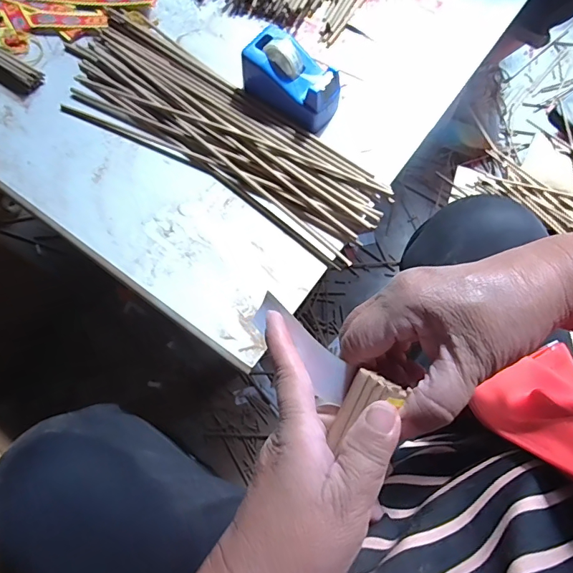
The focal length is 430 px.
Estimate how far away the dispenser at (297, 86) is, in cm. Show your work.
Edges: (244, 47), (336, 109)
Real span ≈ 11.5 cm
Span in the image = √((336 - 244)² + (109 - 47)²) = 111 px
Depth = focal length × real span / span in the image = 430 × 11.5 / 111 = 44.5 cm
